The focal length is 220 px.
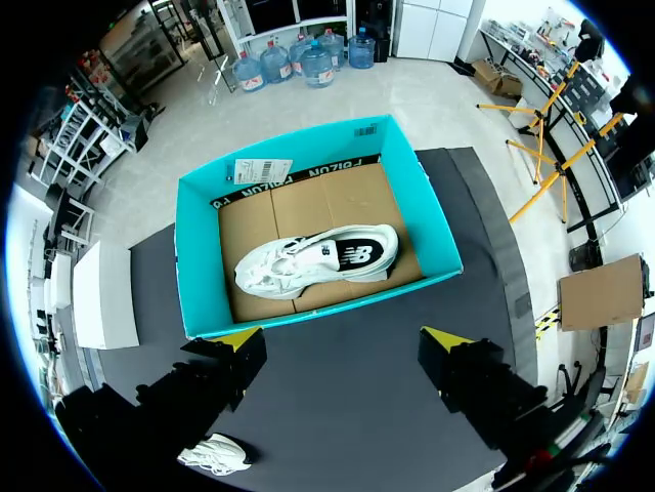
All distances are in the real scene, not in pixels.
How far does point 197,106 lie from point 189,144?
0.73 m

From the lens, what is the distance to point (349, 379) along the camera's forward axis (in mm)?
363

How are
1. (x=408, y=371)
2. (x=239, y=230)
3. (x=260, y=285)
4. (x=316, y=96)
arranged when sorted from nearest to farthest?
1. (x=260, y=285)
2. (x=408, y=371)
3. (x=239, y=230)
4. (x=316, y=96)

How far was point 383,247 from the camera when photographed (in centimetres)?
36.1

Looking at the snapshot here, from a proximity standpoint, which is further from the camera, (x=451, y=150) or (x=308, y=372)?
(x=451, y=150)

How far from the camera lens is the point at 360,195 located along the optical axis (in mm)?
436

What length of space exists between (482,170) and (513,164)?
1.53 m

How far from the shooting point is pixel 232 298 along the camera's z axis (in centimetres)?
39.4

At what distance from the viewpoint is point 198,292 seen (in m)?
0.30

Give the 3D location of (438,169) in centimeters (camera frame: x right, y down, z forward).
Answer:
(23.0, -19.9, 45.6)

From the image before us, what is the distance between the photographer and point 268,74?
4.865ft

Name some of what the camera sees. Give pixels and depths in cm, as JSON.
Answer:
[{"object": "box", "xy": [195, 257], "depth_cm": 31.6}]

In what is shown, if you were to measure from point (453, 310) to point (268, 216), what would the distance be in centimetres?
43.1

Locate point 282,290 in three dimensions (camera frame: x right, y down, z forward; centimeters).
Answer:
(-10.0, 6.4, 34.5)

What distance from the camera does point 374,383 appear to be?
36.0cm

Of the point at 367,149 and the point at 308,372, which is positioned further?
the point at 367,149

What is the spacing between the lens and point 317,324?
389mm

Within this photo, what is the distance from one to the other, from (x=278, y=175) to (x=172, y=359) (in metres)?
0.53
